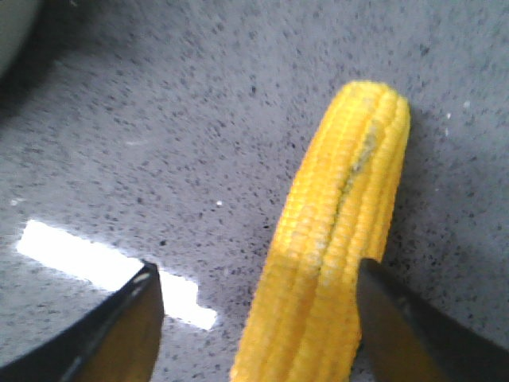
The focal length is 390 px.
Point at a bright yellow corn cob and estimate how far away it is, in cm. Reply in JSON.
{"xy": [301, 337], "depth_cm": 15.2}
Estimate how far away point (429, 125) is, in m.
0.213
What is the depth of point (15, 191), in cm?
22.2
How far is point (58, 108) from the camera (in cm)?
22.9
